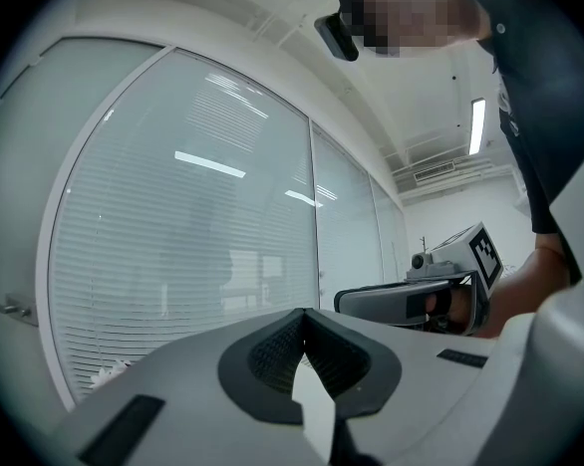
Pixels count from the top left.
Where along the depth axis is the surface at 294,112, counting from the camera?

~99.0 centimetres

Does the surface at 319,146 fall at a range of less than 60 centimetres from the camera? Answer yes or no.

no

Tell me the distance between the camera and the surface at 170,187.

~43.3 centimetres

